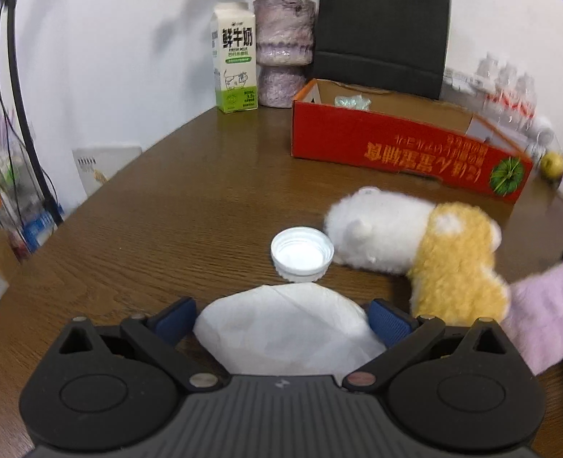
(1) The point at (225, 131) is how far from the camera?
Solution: 16.1 in
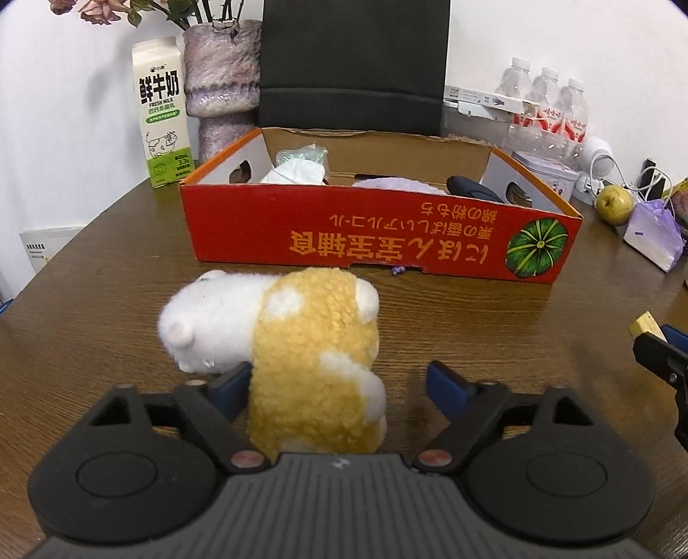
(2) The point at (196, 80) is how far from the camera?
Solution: 13.9 in
